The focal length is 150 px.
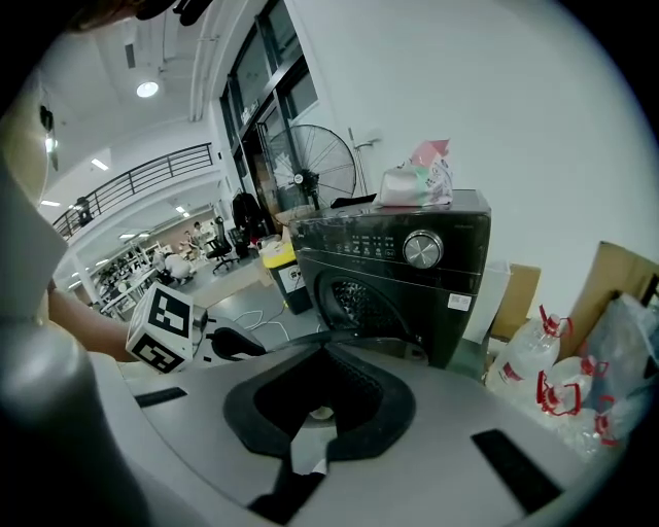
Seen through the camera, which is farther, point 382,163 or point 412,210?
point 382,163

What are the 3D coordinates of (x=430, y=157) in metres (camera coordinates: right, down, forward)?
(0.210, -0.219, 0.238)

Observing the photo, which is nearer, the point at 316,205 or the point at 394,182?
the point at 394,182

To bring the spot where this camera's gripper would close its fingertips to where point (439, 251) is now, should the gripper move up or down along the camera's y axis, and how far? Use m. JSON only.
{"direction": "up", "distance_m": 0.077}

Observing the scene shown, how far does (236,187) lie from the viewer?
3.453 meters

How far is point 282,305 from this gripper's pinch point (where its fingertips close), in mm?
1528

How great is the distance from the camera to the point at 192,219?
3869 mm

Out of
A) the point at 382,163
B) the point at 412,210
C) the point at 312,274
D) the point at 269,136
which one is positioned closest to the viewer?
the point at 412,210

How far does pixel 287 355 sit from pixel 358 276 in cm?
32.6

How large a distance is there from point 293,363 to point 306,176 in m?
1.241

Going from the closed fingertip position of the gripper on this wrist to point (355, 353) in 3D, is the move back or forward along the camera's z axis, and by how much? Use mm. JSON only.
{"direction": "back", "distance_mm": 18}

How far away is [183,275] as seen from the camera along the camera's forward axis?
290.8 centimetres

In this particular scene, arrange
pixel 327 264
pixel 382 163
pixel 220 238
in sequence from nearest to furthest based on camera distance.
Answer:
pixel 327 264, pixel 382 163, pixel 220 238

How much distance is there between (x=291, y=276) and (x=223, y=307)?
4.149ft

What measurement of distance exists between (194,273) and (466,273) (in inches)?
195.79

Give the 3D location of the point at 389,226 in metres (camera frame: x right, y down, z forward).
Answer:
(0.119, -0.074, 0.272)

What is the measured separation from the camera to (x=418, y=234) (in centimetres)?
22.9

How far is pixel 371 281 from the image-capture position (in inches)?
14.40

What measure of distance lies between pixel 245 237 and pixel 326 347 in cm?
383.6

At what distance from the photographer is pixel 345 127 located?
897 mm

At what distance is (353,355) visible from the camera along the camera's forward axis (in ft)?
0.278

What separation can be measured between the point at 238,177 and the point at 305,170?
3612 millimetres

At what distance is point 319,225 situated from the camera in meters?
0.420

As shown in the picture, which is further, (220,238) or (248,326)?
(220,238)

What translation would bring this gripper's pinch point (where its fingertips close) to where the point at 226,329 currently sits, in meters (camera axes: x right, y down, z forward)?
(-0.156, 0.050, 0.111)

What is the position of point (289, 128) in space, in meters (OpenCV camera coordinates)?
(-0.474, -1.821, 1.605)

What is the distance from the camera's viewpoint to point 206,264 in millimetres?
3779
